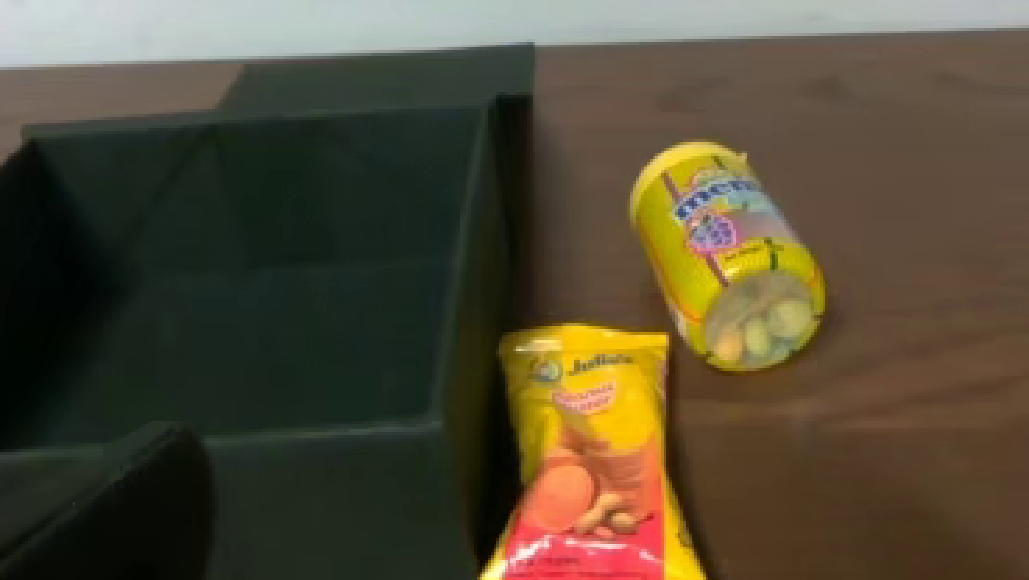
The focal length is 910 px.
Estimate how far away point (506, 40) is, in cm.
62.3
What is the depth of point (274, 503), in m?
0.231
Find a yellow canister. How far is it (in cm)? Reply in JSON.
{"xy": [734, 266], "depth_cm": 31.2}
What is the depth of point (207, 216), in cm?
38.9
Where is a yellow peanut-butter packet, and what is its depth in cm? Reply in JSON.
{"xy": [592, 573], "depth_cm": 24.9}
